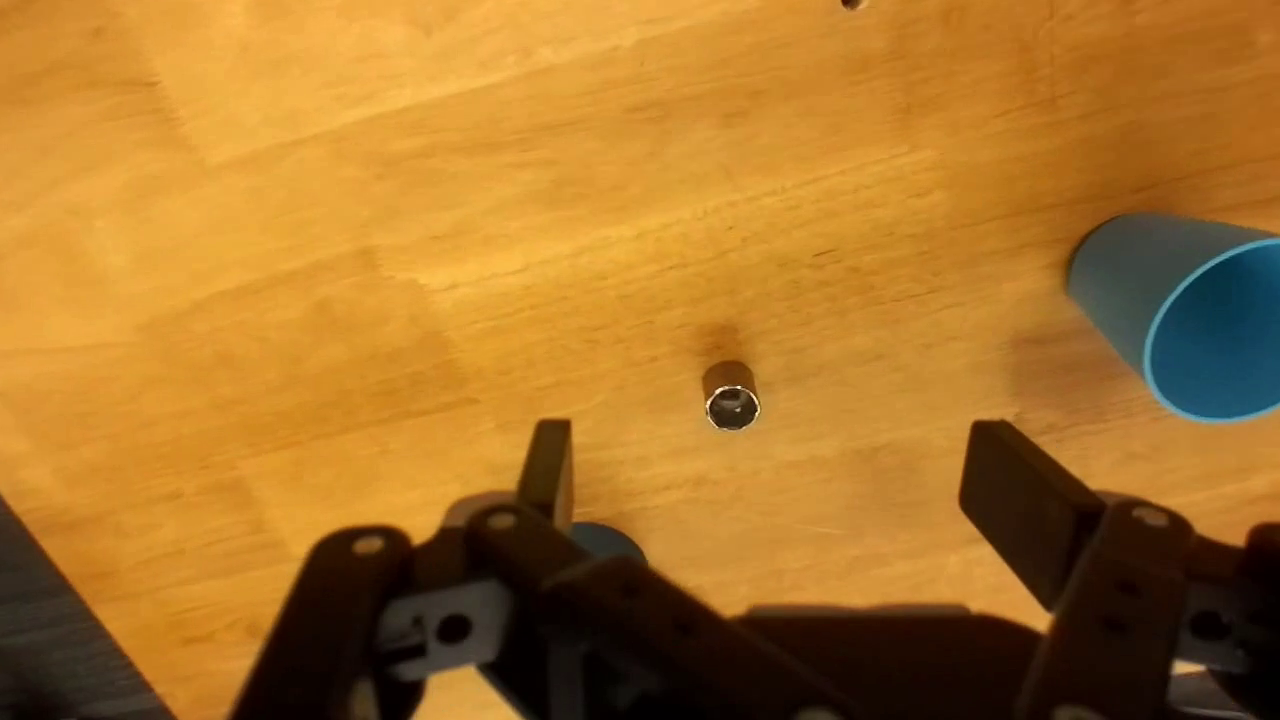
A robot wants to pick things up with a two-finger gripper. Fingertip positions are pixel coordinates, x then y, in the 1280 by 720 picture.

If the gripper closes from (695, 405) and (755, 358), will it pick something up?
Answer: Yes

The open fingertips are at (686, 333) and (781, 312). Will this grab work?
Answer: No

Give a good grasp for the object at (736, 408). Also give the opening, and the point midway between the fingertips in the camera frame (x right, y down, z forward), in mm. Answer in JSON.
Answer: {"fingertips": [[684, 394], [775, 378]], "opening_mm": 48, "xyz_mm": [45, 12, 383]}

